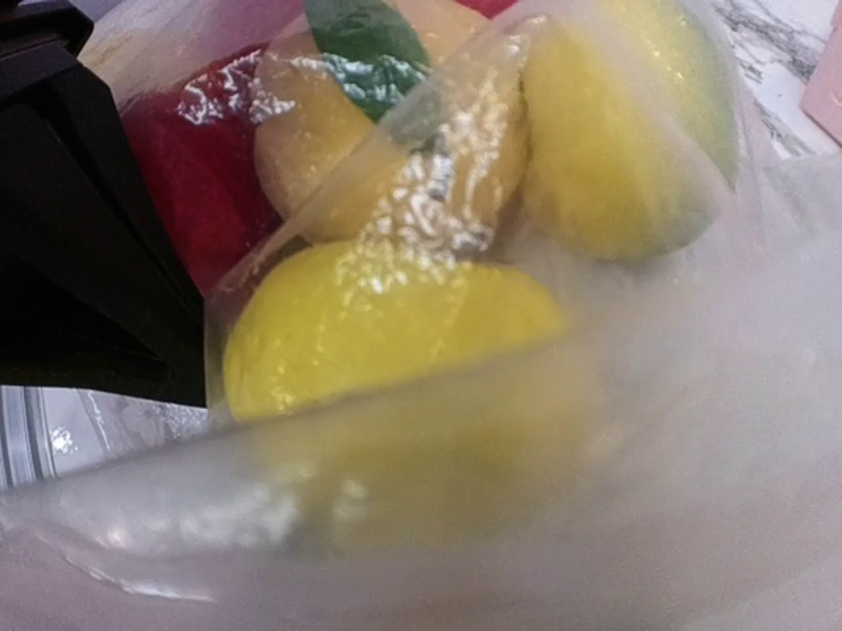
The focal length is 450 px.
If a reach ended at the green leaf located at 375,55 instead of the yellow fruit located at 612,189, which way must the arm go to fix it, left or right?
=> right
Which way in the image should the yellow fruit located at 612,189 be dragged so it ends up nearer the round tan plastic fruit located at 313,128, left or right?
=> left
Viewing this photo on a small screen that starts at the top and scrolls down, which of the yellow fruit located at 612,189 or the green leaf located at 375,55 comes into view first?
=> the green leaf
